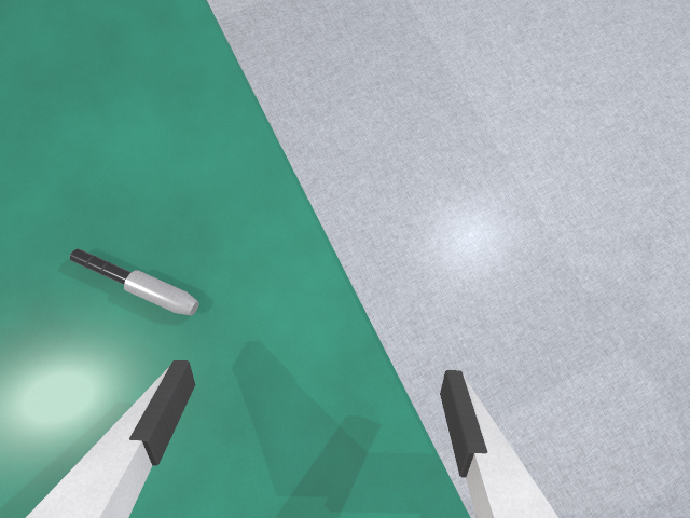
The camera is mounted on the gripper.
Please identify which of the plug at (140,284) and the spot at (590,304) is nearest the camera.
plug at (140,284)
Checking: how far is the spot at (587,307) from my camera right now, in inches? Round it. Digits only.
44
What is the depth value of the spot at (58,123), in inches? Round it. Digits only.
7
